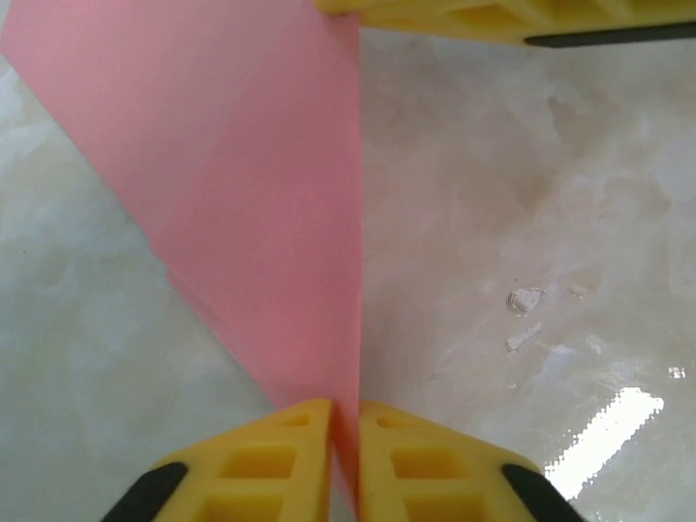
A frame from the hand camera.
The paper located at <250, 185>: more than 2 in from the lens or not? Yes.
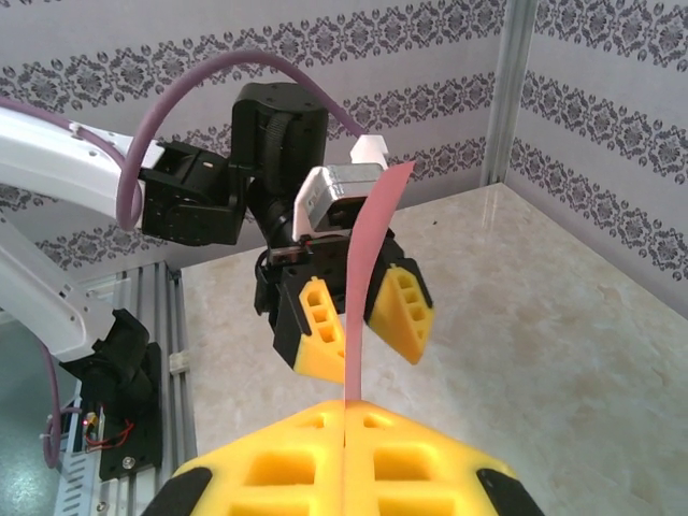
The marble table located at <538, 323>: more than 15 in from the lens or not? Yes.
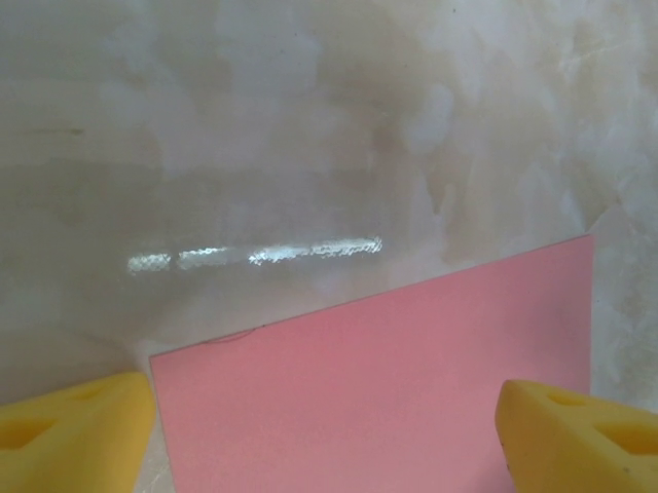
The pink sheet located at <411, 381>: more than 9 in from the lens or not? No.
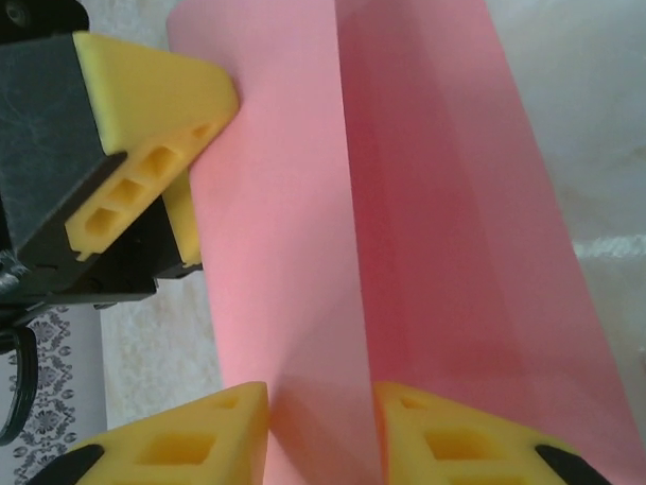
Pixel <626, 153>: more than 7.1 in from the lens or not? No.
